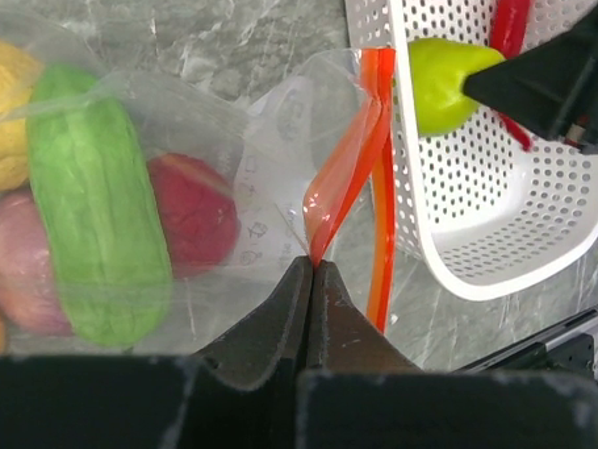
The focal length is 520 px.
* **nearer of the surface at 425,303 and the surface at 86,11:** The surface at 86,11.
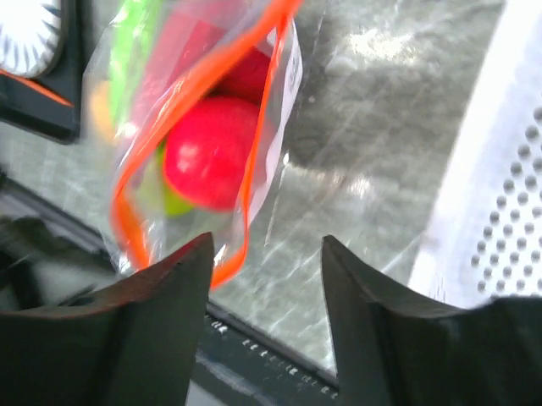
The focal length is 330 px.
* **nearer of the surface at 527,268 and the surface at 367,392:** The surface at 367,392.
